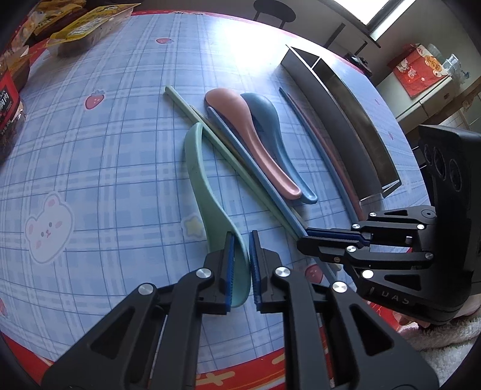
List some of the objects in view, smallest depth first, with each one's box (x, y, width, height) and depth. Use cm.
pink spoon: [205, 88, 97, 112], 16.6 cm
blue spoon: [241, 93, 77, 111], 17.7 cm

